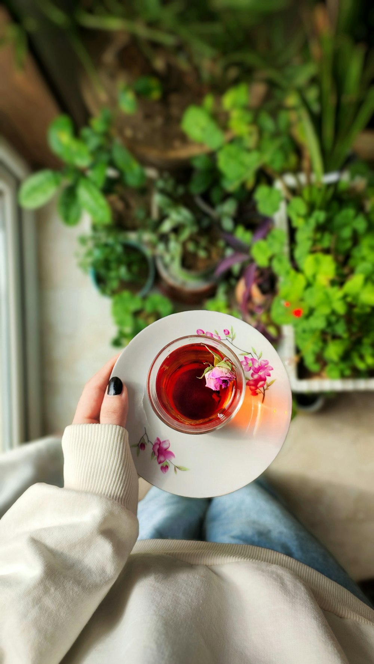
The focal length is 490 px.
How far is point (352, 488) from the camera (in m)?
0.862
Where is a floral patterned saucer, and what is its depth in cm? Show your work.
Position in the image: (215, 446)
Endpoints: (206, 496), (208, 312)
Apparent span = sqrt((208 - 206)^2 + (496 - 312)^2) = 184 px
Real span ≈ 17.4 cm
Depth = focal length * real span / apparent span = 490 * 17.4 / 184 = 46.3 cm
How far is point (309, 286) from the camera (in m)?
0.646
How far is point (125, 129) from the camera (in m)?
0.881
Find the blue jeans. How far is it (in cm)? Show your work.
Position in the image: (239, 526)
Endpoints: (141, 500), (367, 599)
Apparent span = sqrt((367 - 141)^2 + (599 - 500)^2) = 247 px
Real span ≈ 31.4 cm
Depth = focal length * real span / apparent span = 490 * 31.4 / 247 = 62.3 cm
